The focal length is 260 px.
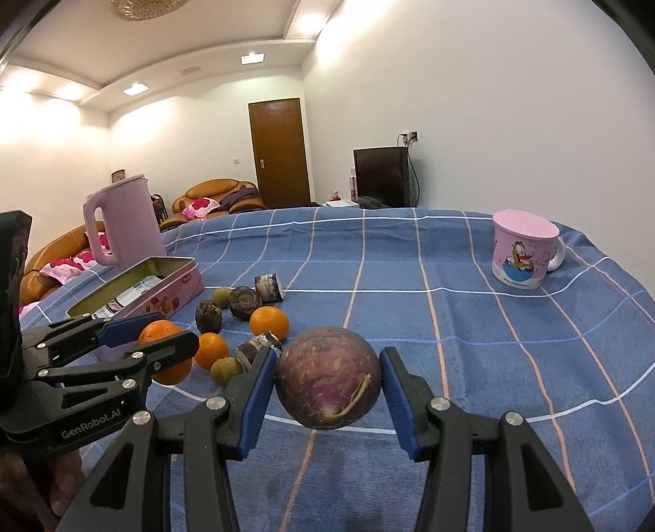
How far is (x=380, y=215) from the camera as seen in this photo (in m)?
0.439

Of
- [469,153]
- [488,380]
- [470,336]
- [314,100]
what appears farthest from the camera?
[314,100]

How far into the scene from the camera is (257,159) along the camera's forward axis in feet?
13.521

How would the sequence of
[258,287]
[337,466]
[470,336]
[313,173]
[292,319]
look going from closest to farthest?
1. [337,466]
2. [470,336]
3. [292,319]
4. [258,287]
5. [313,173]

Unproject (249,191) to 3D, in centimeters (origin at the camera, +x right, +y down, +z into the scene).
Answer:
(-111.8, -109.9, 357.2)

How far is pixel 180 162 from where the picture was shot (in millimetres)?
3640

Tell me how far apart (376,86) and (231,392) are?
7.602ft

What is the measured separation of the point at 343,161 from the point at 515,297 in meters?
2.928

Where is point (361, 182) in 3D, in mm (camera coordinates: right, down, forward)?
(291, -727, 2170)

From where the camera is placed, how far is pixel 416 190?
1.650 m

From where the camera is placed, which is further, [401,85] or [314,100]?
[314,100]

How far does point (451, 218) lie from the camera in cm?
40.0

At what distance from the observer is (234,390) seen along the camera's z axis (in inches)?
3.10

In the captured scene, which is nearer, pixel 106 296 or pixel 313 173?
pixel 106 296

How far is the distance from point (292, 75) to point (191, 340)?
16.335 feet

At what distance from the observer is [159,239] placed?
52.2 cm

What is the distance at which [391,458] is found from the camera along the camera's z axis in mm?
121

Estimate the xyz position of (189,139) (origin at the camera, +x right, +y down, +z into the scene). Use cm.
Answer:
(-229.7, -218.0, 356.0)

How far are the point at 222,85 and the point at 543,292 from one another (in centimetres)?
491.4

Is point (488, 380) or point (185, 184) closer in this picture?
point (488, 380)

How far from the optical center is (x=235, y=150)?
12.864ft

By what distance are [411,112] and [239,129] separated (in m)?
3.362

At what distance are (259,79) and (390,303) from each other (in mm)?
4827
